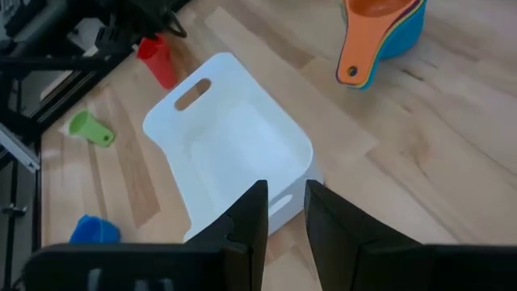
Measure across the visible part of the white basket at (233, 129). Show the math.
True span ≈ 20.1 cm
Edge pixels: (166, 95), (280, 226)
Apparent span = √((280 - 166)² + (226 - 95)²) = 174 px
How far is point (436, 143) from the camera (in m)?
0.24
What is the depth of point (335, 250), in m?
0.07
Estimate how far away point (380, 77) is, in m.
0.29
